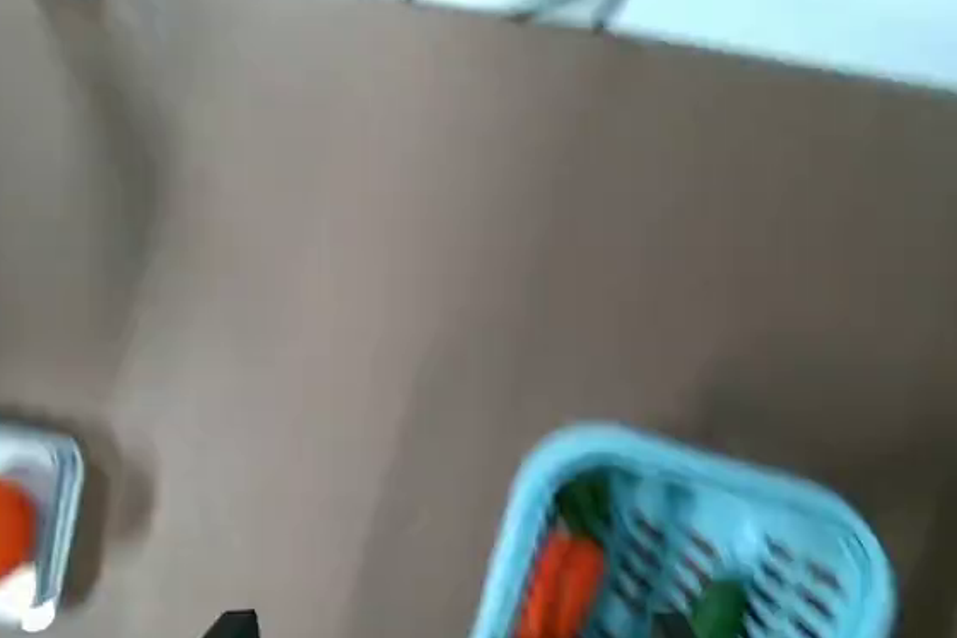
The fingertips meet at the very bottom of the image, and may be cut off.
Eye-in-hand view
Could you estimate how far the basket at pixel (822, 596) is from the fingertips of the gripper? ~12.0 in
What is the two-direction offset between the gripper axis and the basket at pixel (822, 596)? right 7.7 in and down 3.6 in
